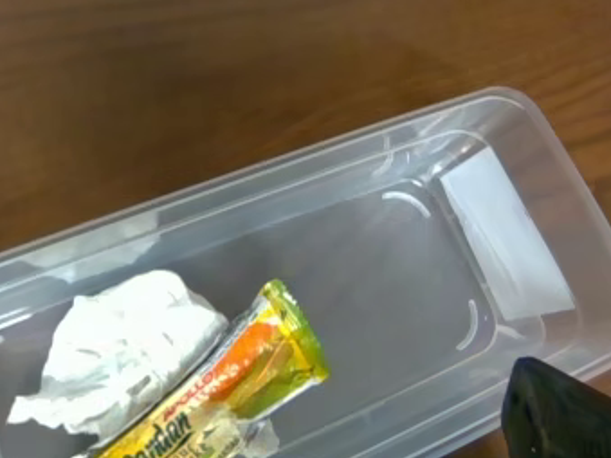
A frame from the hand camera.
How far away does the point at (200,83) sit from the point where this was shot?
367 mm
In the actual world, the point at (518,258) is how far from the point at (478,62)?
161 mm
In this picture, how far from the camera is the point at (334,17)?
407 mm
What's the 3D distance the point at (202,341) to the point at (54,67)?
196 mm
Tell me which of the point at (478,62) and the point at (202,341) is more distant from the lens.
the point at (478,62)
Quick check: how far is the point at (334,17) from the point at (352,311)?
201 mm
